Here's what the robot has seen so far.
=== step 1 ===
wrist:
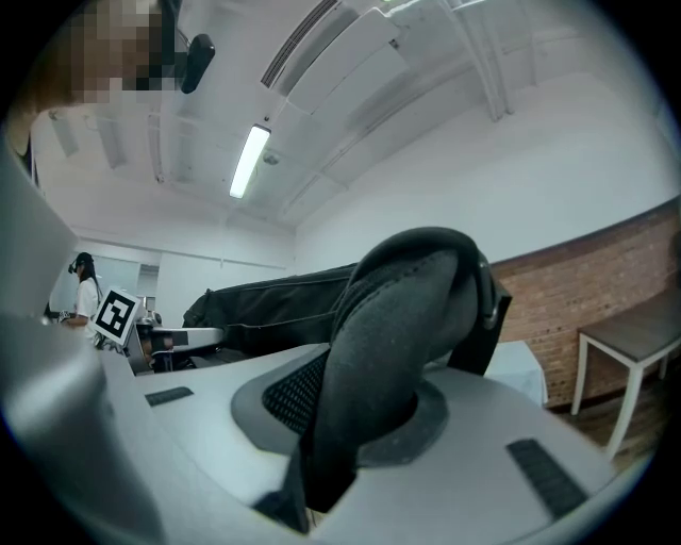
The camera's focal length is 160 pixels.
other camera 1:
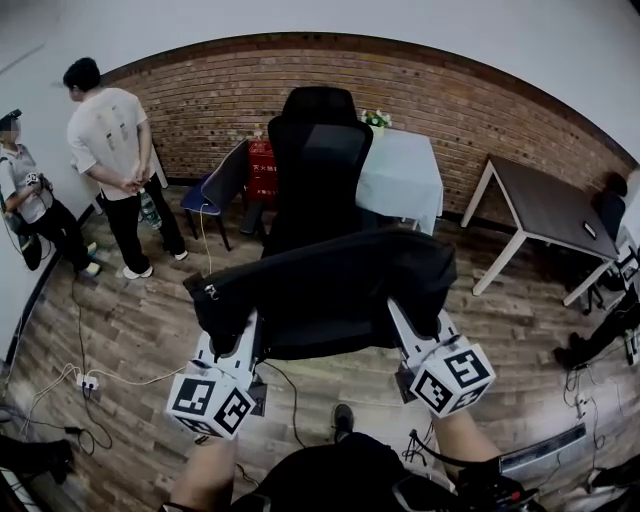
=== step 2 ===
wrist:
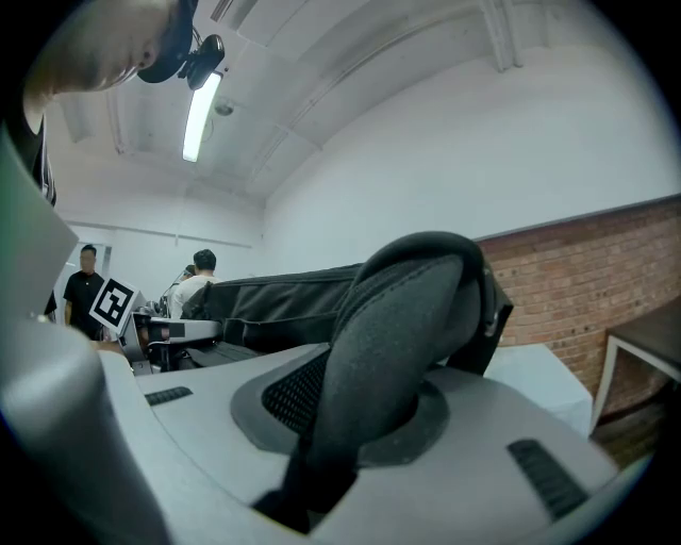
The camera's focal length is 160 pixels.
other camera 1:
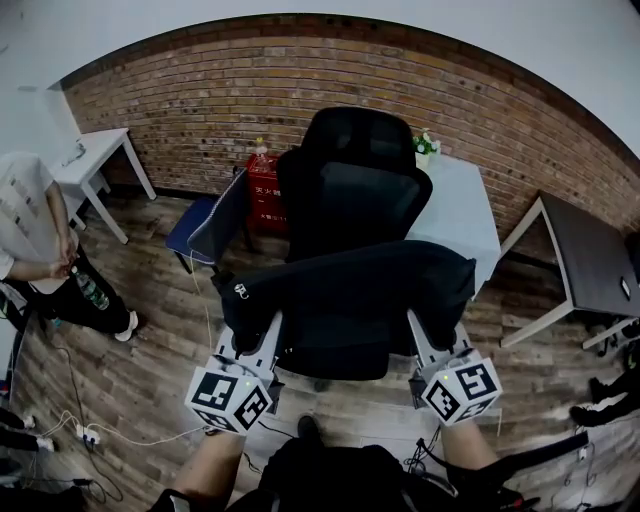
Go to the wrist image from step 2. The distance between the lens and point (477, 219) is 0.73 meters.
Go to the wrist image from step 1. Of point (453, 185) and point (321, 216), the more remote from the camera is point (321, 216).
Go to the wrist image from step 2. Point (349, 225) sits 1.36 meters from the camera.
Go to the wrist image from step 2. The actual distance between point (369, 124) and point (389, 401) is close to 1.91 meters.
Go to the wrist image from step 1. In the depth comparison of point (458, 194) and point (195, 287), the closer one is point (458, 194).
